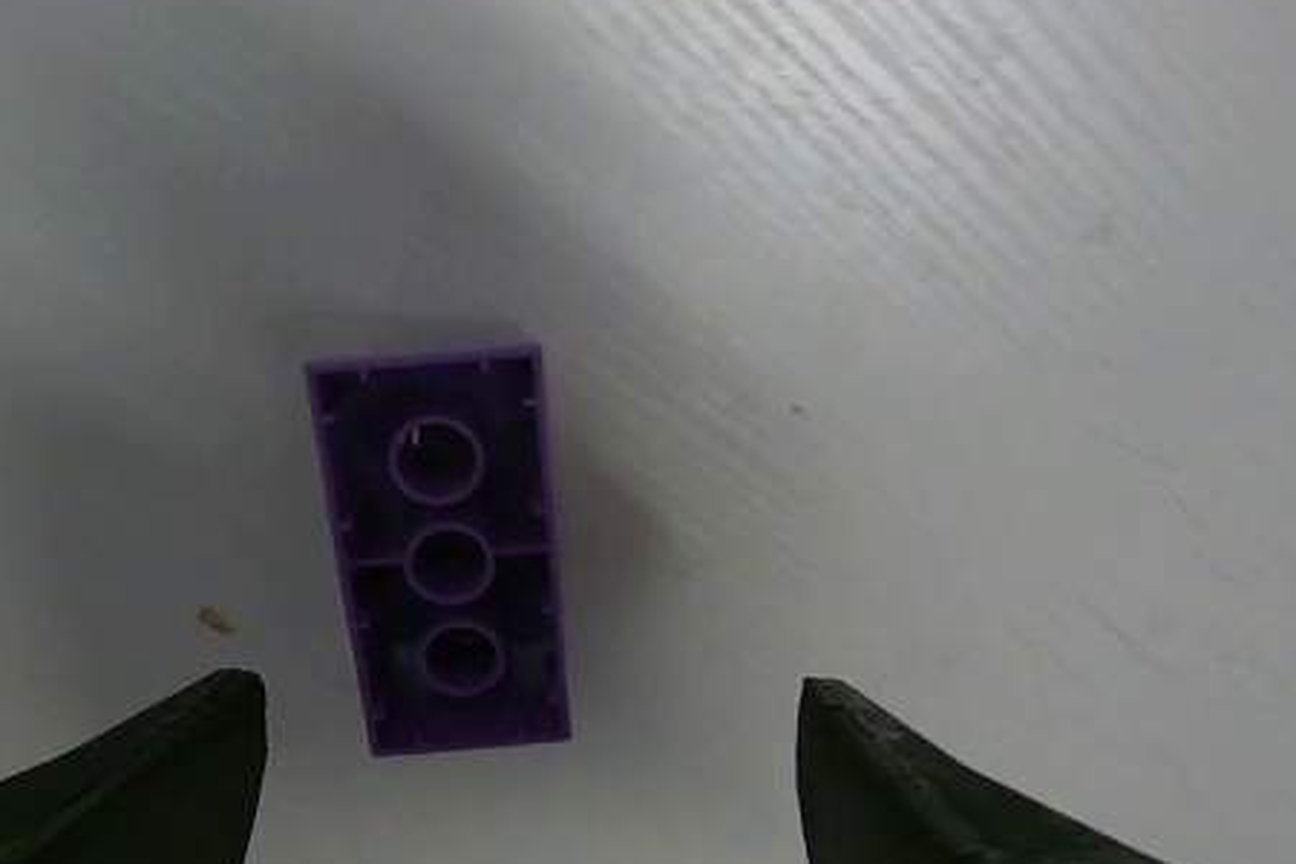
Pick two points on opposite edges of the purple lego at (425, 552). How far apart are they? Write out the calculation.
Real size ≈ 3.1 cm
Edges: (337, 560), (555, 542)
Apparent size = √((555 - 337)² + (560 - 542)²) = 219 px
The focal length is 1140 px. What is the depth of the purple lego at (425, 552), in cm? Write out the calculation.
Distance from the camera = focal length × real size / apparent size = 1140 × 3.1 / 219 = 16.1 cm
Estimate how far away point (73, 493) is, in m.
0.180
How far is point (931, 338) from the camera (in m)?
0.176
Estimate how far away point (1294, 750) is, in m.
0.217
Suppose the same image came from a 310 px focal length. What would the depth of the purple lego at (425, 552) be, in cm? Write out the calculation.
Distance from the camera = focal length × real size / apparent size = 310 × 3.1 / 219 = 4.4 cm
